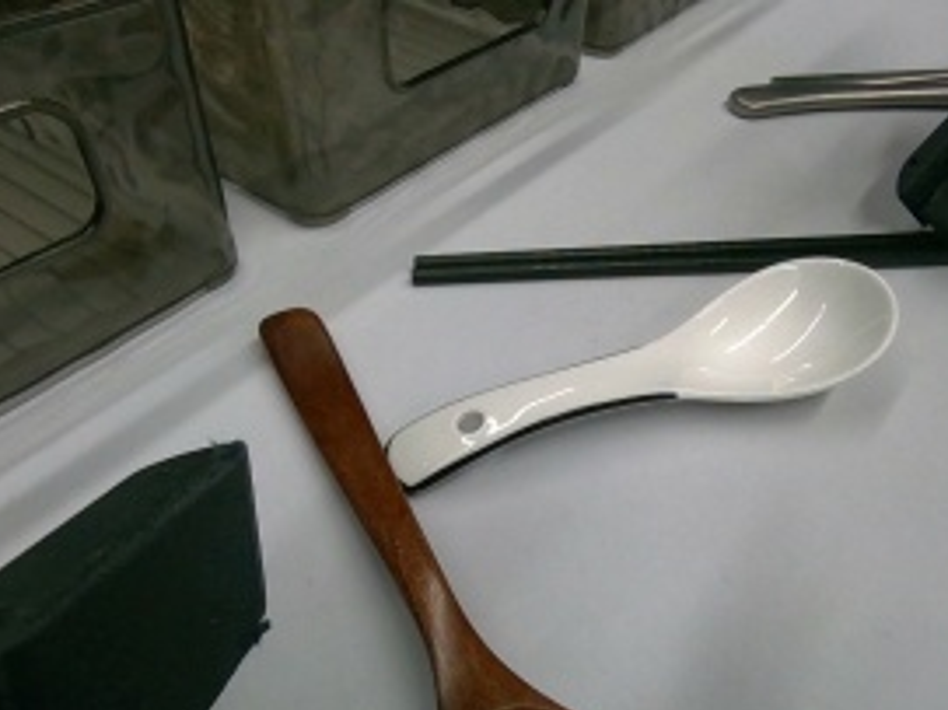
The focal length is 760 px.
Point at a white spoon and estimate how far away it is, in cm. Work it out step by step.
Pixel: (694, 358)
Opposite edges: (390, 464), (894, 296)
Size in the image = √((894 − 390)² + (464 − 296)²) = 531 px
True size ≈ 13.4 cm
Depth = focal length × true size / size in the image = 760 × 13.4 / 531 = 19.2 cm
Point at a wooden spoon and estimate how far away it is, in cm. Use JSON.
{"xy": [397, 543], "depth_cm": 14.9}
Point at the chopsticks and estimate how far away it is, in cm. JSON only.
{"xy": [659, 260], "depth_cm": 23.4}
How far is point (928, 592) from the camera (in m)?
0.166
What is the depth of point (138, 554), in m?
0.063
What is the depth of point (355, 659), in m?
0.144
